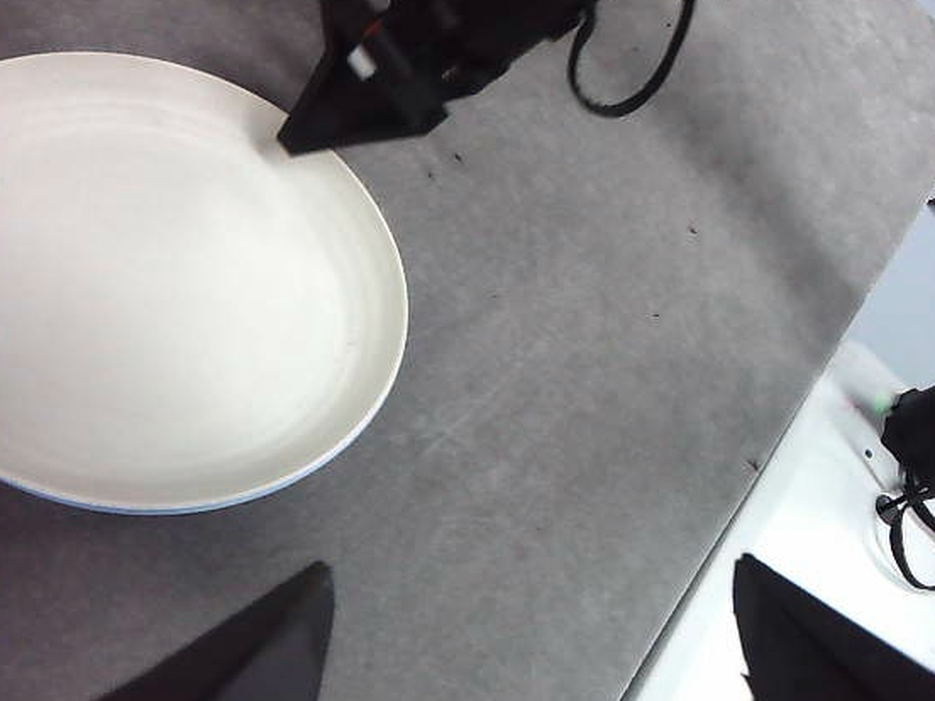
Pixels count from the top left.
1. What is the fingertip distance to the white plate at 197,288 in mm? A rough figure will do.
262 millimeters
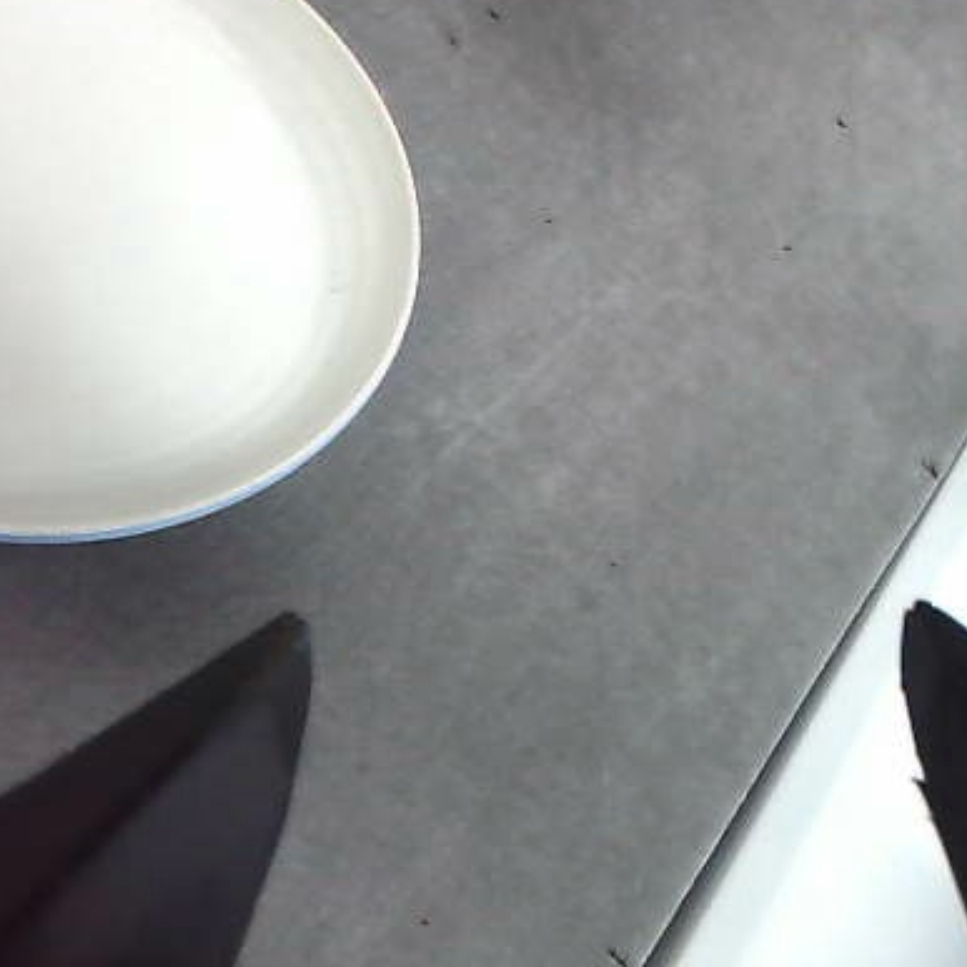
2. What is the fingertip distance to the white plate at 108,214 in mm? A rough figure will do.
262 millimeters
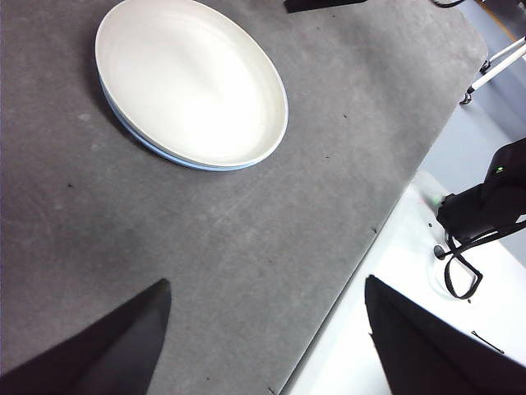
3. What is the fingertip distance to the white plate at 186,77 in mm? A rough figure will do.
340 millimeters
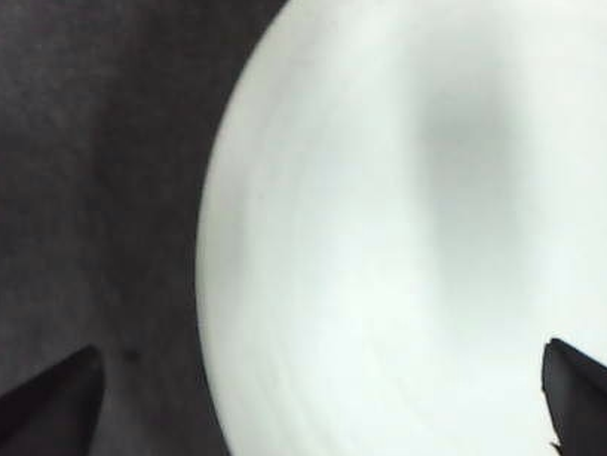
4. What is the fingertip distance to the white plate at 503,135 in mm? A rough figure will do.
97 millimeters
